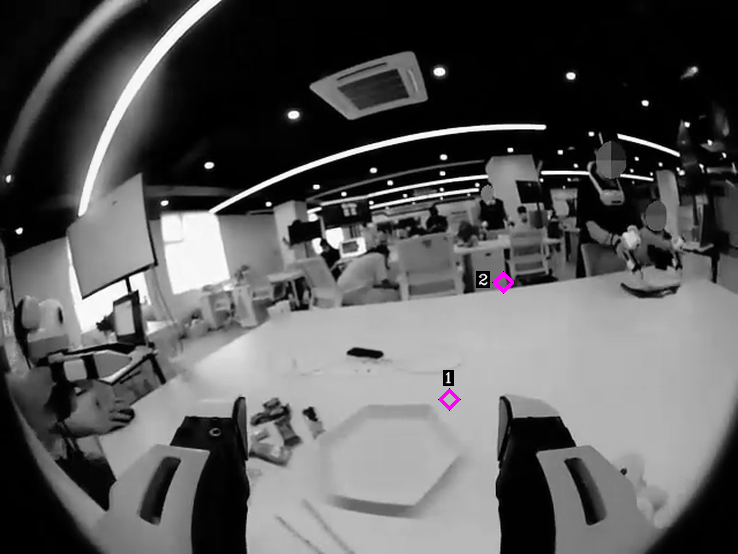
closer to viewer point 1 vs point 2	Point 1.
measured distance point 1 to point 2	2.531 m.
